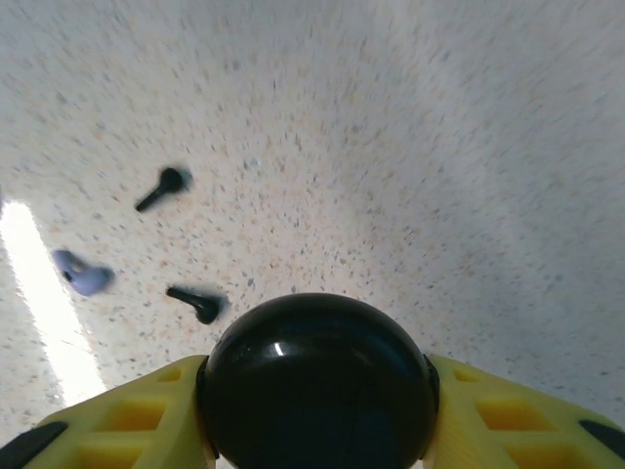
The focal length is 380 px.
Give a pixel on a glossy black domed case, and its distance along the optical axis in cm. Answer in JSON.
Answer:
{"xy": [317, 381], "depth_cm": 7.0}

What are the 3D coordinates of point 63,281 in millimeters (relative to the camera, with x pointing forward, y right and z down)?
(217, -143, 25)

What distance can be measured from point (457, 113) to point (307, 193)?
11.8cm

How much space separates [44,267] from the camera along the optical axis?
0.216 metres

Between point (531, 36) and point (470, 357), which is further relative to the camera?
point (531, 36)

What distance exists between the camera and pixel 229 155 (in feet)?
0.773

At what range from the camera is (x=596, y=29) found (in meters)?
0.279

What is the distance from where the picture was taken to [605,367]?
259mm

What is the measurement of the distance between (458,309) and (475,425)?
0.199m

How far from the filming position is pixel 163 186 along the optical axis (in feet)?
0.721

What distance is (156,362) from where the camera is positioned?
0.722 ft

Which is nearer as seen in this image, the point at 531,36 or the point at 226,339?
the point at 226,339

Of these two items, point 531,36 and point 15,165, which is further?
point 531,36

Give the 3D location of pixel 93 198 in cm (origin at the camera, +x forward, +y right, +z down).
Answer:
(22.2, -12.9, -2.3)

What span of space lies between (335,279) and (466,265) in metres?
0.088

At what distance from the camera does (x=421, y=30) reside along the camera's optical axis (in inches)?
10.22

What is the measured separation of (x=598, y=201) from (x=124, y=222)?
0.316 metres

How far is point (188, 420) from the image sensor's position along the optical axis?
0.211ft
